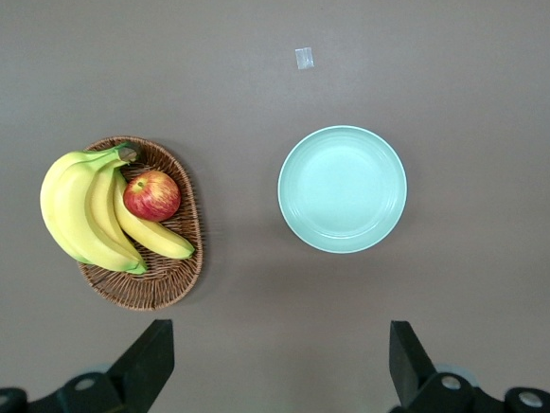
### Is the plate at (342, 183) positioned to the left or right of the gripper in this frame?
right

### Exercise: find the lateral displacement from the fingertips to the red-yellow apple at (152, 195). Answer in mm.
210 mm to the left

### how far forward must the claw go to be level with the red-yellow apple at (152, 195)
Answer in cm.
36.4 cm

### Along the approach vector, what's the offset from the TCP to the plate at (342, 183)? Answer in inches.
16.6 in

